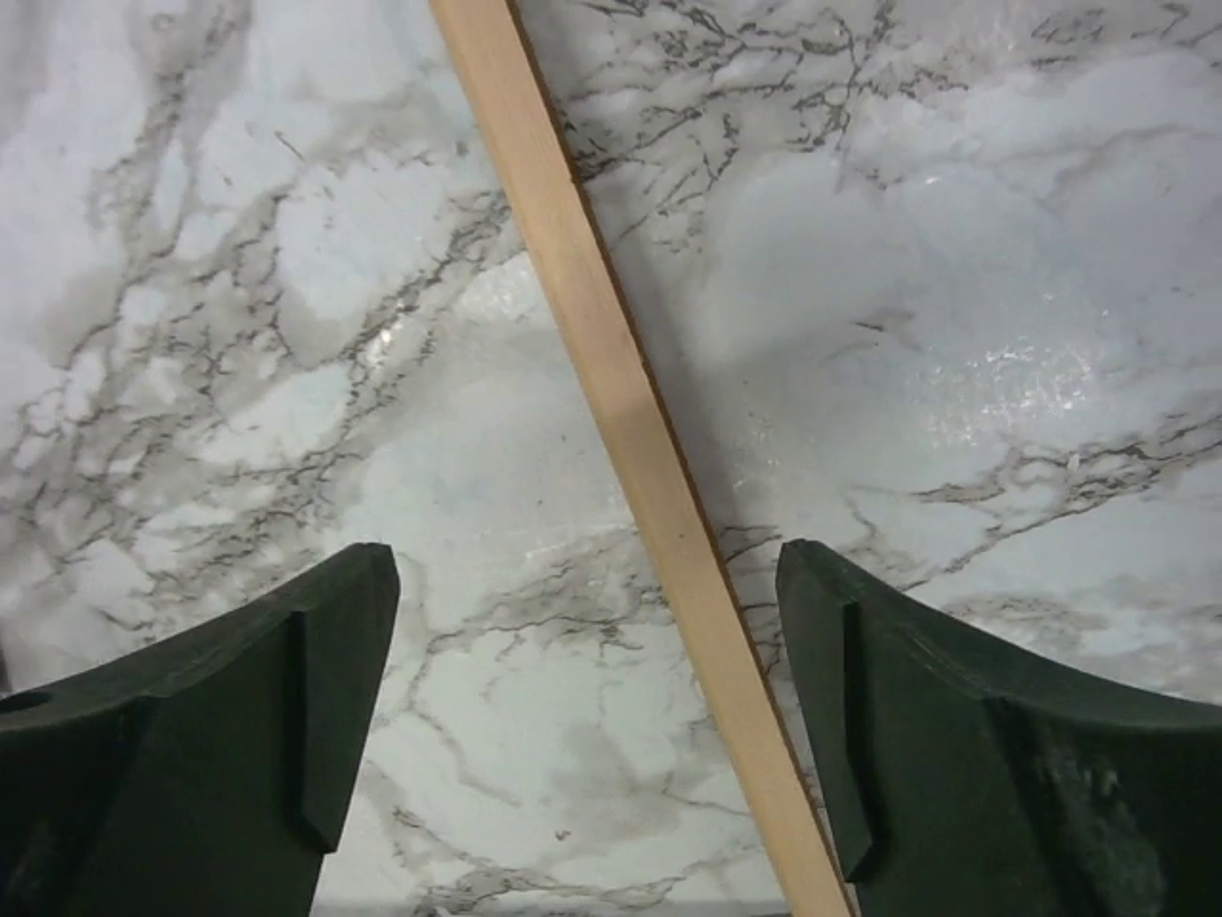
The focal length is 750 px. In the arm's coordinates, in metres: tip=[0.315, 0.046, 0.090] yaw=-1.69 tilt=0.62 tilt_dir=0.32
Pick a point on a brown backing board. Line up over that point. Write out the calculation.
Brown backing board: pixel (489, 48)
Where the gripper would land: (663, 460)
Error right in the picture ≈ -0.045 m
Error up in the picture ≈ 0.106 m
Picture right, in the arm's axes = (cos(yaw), sin(yaw)) = (cos(-1.69), sin(-1.69)) = (-0.119, -0.993)
Picture up, in the arm's axes = (-sin(yaw), cos(yaw)) = (0.993, -0.119)
Move = error right × picture right + error up × picture up = -0.045 × (-0.119, -0.993) + 0.106 × (0.993, -0.119) = (0.111, 0.032) m
Goal = tip + move = (0.315, 0.046) + (0.111, 0.032) = (0.426, 0.078) m
Length of the move = √(0.111² + 0.032²) = 0.116 m
Lined up already (within 0.02 m)? 0.116 ≥ 0.02, so no
